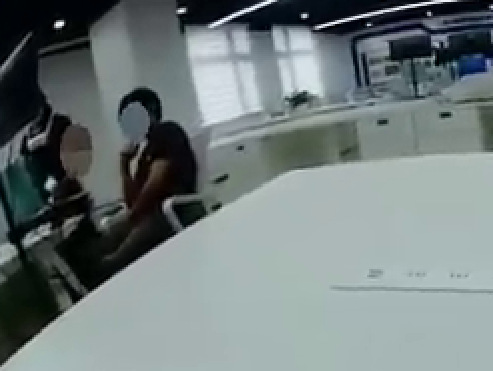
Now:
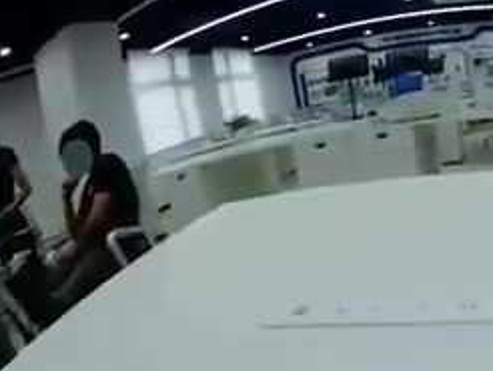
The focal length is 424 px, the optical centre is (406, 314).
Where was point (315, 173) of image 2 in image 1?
[377, 149]
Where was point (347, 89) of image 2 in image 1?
[408, 69]
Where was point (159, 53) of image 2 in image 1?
[217, 28]
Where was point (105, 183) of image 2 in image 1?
[163, 152]
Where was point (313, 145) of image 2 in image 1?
[375, 122]
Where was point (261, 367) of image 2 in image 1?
[332, 328]
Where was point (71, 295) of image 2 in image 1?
[123, 258]
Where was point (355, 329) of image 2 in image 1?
[432, 295]
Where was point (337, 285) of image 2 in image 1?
[411, 252]
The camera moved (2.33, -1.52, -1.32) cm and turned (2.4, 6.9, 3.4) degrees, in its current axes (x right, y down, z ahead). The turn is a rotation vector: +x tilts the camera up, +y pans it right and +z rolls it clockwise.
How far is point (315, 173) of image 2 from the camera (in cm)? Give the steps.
Same point in image 1: (377, 149)
Lens distortion: too large to triangulate
Depth by eye ≈ 256.4 cm
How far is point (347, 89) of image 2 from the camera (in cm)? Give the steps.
Same point in image 1: (408, 69)
Lens distortion: too large to triangulate
Depth by eye ≈ 525.6 cm
